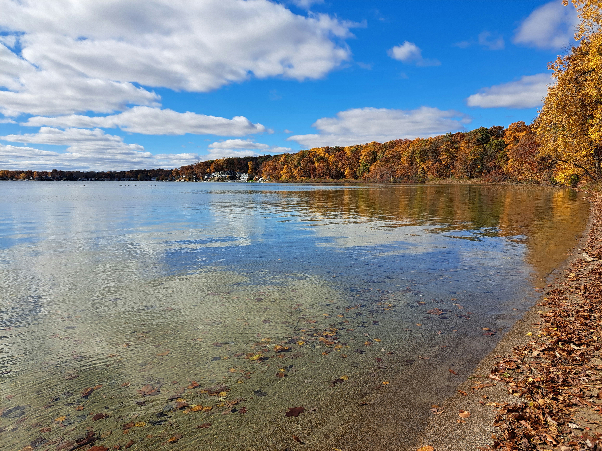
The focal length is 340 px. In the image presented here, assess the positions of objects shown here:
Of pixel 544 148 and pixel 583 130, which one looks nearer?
pixel 583 130

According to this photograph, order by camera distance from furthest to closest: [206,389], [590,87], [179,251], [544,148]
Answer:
1. [544,148]
2. [590,87]
3. [179,251]
4. [206,389]

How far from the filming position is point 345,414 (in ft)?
14.4

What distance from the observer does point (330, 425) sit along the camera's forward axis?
13.8ft

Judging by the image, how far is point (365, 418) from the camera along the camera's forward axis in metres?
4.32

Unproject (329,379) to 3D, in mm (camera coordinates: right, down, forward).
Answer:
(433, 2349, 5117)

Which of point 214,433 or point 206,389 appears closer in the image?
point 214,433

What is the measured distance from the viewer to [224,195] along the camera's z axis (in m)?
65.2

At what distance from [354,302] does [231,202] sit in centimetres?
3875

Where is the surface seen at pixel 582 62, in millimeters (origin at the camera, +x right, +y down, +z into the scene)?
(21225, -12277, 25297)

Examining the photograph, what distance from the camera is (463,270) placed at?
11.1 metres

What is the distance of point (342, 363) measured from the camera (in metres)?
5.53

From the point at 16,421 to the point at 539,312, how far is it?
943 cm

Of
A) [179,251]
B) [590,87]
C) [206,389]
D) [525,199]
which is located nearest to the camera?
[206,389]

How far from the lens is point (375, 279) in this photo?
398 inches

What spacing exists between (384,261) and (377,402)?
7950mm

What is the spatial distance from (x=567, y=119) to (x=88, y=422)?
34.7m

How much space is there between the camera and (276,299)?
8.45 metres

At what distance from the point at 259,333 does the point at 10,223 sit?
24701 millimetres

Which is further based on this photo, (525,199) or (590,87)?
(525,199)

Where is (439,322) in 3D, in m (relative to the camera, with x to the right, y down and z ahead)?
(2.92, 2.04, 7.09)

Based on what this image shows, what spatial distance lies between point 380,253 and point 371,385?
353 inches

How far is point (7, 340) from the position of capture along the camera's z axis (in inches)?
248
